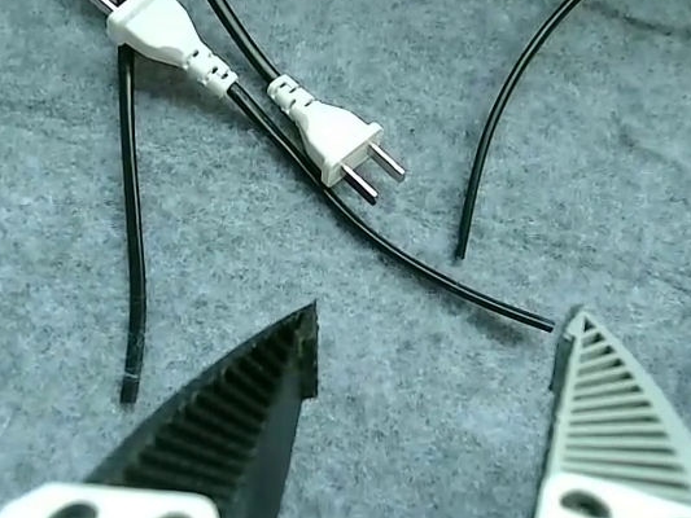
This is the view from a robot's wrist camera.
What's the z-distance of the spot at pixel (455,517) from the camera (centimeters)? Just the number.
17.4
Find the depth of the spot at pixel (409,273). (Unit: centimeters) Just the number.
18.8
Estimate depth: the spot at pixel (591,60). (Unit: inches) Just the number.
8.2
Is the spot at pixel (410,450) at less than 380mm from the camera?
Yes.
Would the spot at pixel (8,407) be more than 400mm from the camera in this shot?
No.
